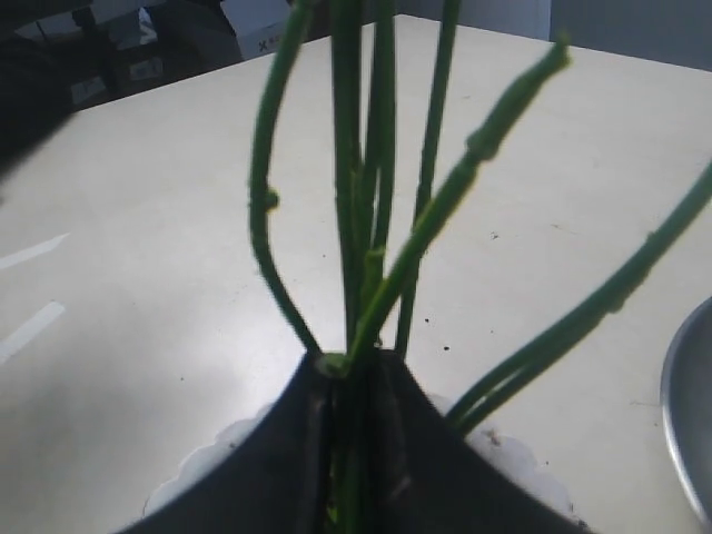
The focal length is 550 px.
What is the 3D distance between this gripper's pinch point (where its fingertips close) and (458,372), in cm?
17.9

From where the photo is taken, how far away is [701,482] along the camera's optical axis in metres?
0.216

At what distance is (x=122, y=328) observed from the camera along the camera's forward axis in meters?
0.364

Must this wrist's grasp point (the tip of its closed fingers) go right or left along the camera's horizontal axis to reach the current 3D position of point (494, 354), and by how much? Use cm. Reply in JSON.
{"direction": "right", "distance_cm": 7.5}

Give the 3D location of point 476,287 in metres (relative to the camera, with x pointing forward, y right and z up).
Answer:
(0.340, 0.076, -0.027)

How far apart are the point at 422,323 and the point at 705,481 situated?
0.495ft

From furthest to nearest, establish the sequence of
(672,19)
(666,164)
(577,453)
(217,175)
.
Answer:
(672,19), (217,175), (666,164), (577,453)

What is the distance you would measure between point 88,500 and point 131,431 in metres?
0.039

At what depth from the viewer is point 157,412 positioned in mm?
300

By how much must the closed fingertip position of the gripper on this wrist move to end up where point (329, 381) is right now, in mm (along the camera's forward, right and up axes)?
(-20, -4, 7)

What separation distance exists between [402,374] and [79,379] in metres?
0.293

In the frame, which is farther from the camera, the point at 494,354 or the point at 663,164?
the point at 663,164

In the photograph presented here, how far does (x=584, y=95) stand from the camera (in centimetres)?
56.3

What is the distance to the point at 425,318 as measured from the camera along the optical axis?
1.061ft

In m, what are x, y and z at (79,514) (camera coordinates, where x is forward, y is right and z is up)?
(0.257, -0.128, -0.126)

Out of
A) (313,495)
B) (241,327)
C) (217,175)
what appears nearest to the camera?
(313,495)

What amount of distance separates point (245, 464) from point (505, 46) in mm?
753

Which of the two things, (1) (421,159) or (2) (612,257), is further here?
(1) (421,159)

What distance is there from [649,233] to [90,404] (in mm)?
356

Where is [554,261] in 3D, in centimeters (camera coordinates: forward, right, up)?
(35.1, 12.7, -1.1)

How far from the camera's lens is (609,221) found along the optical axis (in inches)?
14.88

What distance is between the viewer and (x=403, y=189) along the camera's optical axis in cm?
46.0

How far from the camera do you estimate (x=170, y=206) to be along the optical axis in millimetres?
497

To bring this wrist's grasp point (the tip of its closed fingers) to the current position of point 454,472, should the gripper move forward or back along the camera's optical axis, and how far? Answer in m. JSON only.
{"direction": "back", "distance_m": 0.049}

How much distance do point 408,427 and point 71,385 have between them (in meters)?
0.306

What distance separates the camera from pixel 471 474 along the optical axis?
0.238ft
